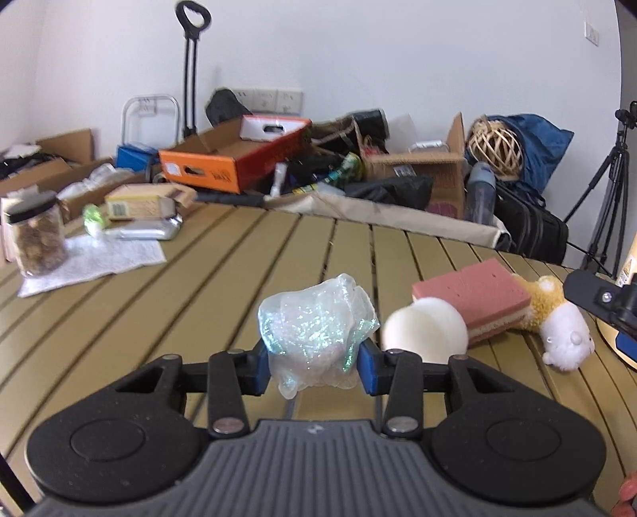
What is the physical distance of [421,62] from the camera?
0.78 metres

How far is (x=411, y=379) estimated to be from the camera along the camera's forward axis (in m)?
0.08

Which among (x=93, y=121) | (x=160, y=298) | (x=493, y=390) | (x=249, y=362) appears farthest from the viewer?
(x=93, y=121)

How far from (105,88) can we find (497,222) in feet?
5.06

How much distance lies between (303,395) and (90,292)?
10.09 inches

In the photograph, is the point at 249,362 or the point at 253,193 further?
the point at 253,193

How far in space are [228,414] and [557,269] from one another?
0.62 m

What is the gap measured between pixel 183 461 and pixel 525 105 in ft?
4.07

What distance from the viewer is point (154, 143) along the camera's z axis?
1.01m

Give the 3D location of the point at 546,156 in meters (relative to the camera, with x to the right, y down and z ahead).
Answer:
(0.724, -0.345, 0.683)

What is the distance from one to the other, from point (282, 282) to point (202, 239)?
0.15 meters

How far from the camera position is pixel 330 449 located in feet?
0.17

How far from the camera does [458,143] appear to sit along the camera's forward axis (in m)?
0.63

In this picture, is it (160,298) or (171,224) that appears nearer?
(160,298)

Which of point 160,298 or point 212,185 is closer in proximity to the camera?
point 160,298

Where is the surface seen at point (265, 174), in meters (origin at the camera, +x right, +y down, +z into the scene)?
(-0.113, -0.198, 0.617)

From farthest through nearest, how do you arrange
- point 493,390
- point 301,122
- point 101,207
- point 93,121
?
1. point 93,121
2. point 301,122
3. point 101,207
4. point 493,390

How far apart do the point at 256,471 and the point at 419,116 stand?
3.480 ft

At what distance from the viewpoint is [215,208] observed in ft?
1.66

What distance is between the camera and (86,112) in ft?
3.09

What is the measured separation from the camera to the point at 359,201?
0.53m

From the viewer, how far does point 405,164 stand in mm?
626

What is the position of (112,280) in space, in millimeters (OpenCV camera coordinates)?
(-236, 17, 283)
